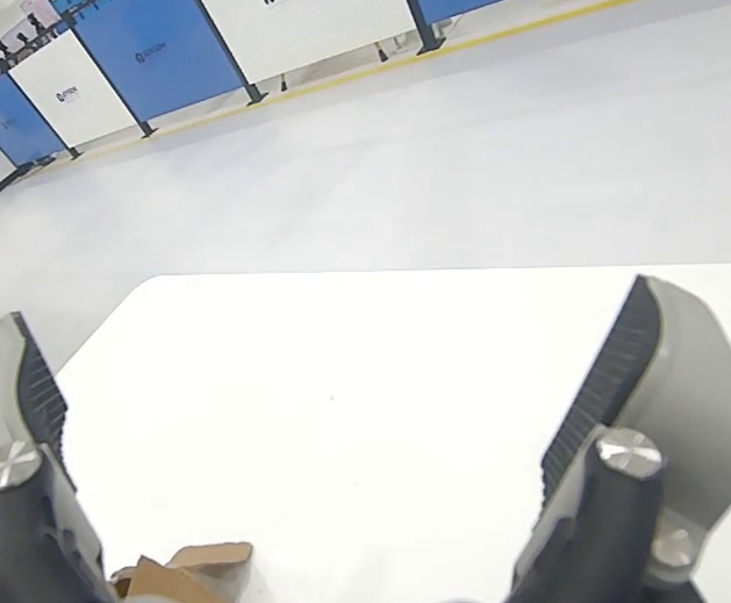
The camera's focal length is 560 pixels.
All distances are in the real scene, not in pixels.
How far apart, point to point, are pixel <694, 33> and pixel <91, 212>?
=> 3.622 metres
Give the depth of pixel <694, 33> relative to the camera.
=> 2.257 metres
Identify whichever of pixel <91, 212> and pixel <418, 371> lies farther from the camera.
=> Pixel <91, 212>
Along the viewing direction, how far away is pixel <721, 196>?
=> 1.545 metres
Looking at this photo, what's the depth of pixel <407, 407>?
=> 0.516 metres
